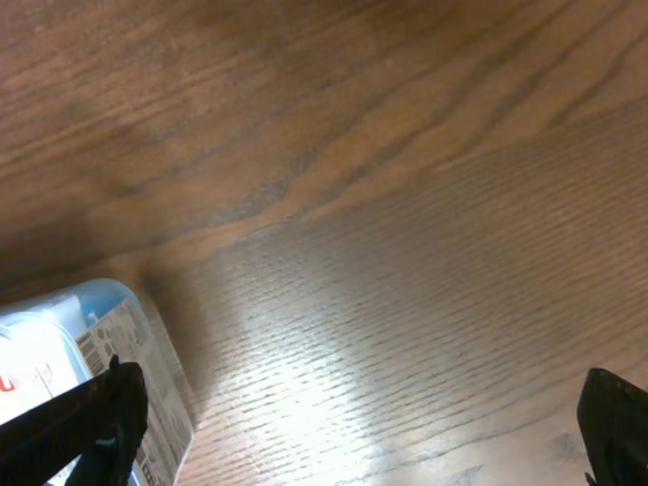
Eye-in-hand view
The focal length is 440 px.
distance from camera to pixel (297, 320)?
Somewhere near 9.8 inches.

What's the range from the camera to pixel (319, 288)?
Somewhere near 9.7 inches.

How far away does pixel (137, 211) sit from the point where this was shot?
Looks like 9.5 inches.

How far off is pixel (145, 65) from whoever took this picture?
8.9 inches from the camera.

